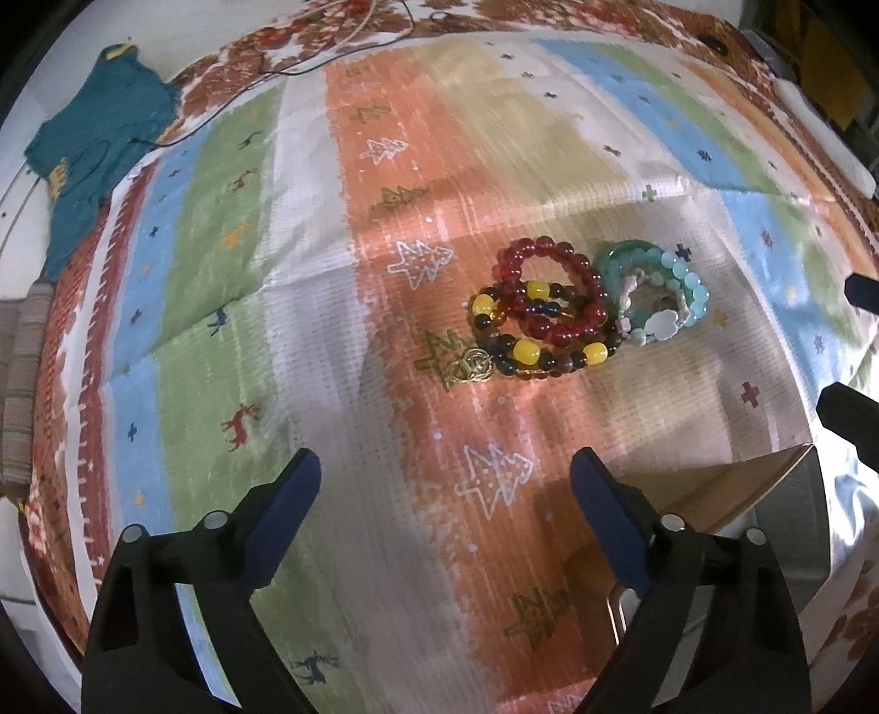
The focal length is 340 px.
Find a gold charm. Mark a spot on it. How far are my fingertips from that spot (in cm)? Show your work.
Where the fingertips would meet: at (444, 450), depth: about 13.1 cm
Gold charm: at (474, 365), depth: about 18.4 cm
Ahead = object depth - fingertip depth = 18.4 - 13.1 = 5.3 cm
Right of the fingertips: about 1.6 cm
Down from the fingertips: about -3.3 cm
Distance = sqrt(ahead^2 + right^2 + down^2) = sqrt(5.3^2 + 1.6^2 + (-3.3)^2) = 6.4 cm
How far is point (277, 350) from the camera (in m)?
0.19
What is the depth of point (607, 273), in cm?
19.6
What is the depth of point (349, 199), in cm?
23.0
